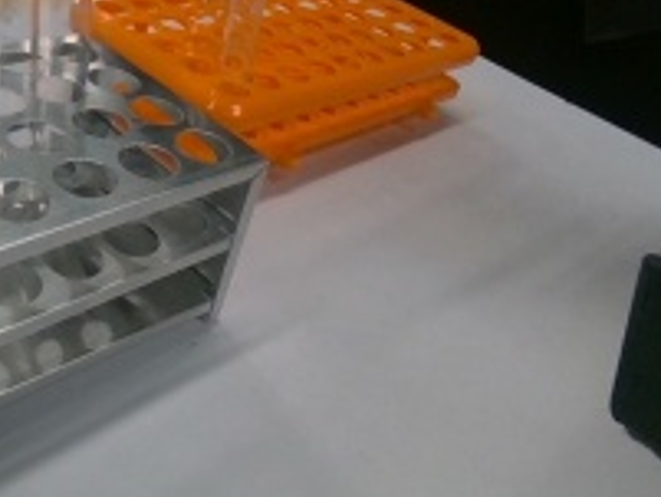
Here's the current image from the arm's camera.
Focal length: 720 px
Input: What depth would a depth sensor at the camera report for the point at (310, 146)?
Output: 390 mm.
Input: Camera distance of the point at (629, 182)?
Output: 502 mm.
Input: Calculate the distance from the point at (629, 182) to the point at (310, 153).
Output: 224 mm.
